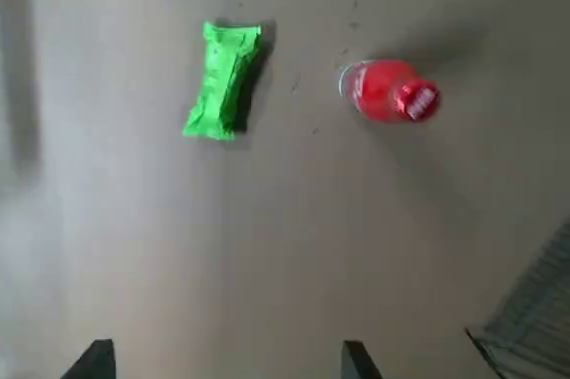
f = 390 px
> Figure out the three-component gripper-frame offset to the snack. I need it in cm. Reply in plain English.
2.5 cm to the left, 15.8 cm up and 25.5 cm forward from the fingertips.
